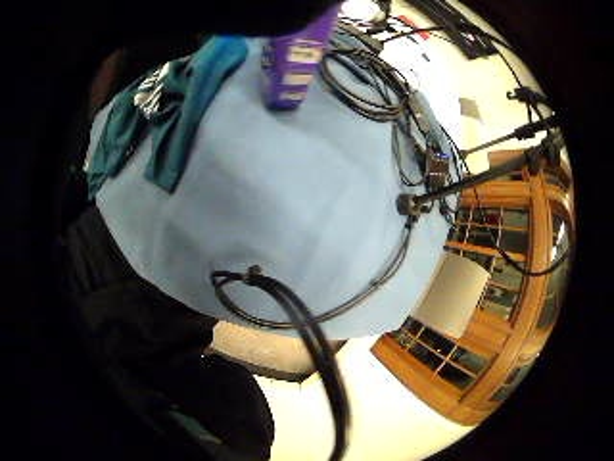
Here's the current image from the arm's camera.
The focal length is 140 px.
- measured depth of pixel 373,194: 18 centimeters
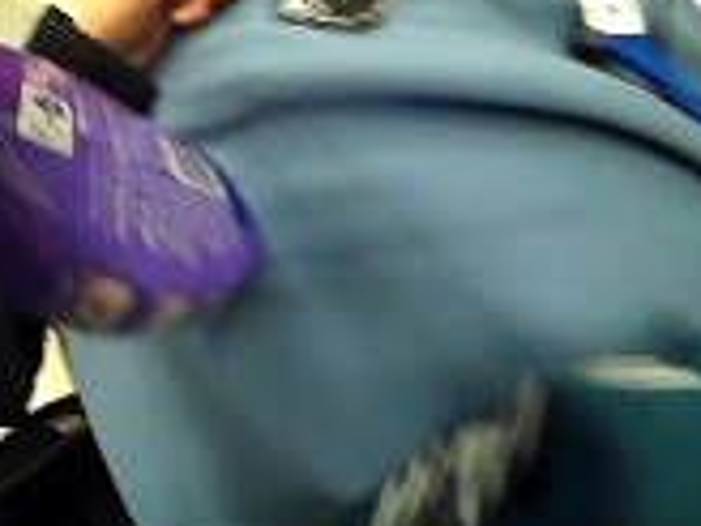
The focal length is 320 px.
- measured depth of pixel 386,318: 13 centimeters
